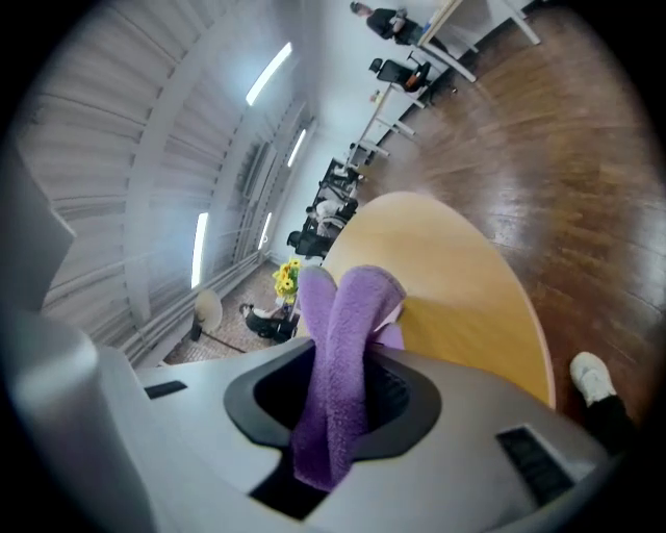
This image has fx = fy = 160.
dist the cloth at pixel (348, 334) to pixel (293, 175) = 522 centimeters
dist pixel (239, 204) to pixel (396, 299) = 448 centimeters
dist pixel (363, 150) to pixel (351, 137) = 55 centimeters
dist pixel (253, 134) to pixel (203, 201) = 158 centimeters
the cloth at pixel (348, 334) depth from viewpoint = 8 centimeters
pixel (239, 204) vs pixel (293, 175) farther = pixel (293, 175)
